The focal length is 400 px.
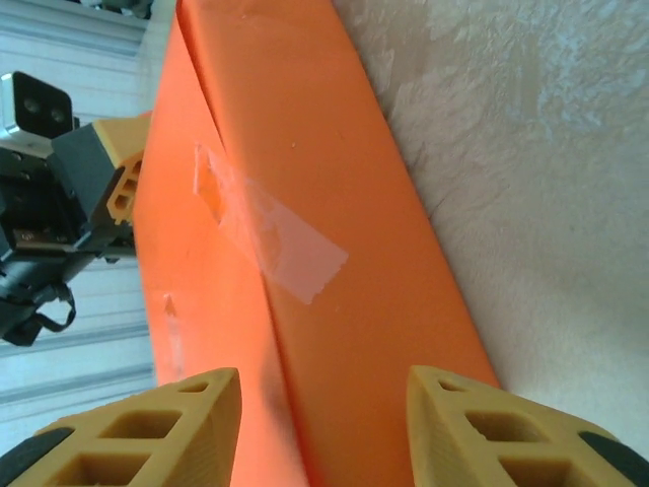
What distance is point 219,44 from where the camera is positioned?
133 millimetres

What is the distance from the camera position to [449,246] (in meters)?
0.14

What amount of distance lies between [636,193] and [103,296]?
695mm

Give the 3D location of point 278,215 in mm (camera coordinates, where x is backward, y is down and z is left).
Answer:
(-114, -7, 12)

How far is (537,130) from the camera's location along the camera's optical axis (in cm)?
11.2

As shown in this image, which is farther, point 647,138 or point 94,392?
point 94,392

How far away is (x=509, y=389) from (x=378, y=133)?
0.10 metres

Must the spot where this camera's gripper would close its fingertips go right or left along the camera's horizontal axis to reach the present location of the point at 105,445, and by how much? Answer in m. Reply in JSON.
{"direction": "left", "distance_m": 0.034}

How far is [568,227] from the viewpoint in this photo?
0.349ft

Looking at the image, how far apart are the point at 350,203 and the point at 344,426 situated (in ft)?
0.21

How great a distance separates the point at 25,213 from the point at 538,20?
0.838ft

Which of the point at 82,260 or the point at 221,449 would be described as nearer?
the point at 221,449

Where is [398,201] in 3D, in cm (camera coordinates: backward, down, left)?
(-13.2, -1.3, -2.5)

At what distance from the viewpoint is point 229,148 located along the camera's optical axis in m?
0.12

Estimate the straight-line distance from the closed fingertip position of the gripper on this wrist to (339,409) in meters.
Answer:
0.01

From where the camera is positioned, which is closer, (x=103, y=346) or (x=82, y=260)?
(x=82, y=260)

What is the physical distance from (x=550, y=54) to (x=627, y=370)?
0.08 metres

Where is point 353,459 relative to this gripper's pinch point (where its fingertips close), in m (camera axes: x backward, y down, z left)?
(-0.002, 0.019, -0.007)

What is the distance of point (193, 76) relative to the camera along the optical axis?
0.448ft

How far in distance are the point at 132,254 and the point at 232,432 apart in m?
0.22

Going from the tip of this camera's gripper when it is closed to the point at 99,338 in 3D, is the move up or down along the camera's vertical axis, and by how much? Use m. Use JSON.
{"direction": "down", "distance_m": 0.122}

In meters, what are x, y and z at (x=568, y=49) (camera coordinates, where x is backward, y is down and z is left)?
(-0.104, -0.050, -0.065)

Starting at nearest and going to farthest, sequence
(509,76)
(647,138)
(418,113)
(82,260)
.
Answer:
(647,138) < (509,76) < (418,113) < (82,260)

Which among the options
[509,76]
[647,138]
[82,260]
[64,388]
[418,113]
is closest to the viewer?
[647,138]

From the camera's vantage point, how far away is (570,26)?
0.339 ft

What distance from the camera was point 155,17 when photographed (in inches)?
20.05

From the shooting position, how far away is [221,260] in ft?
0.43
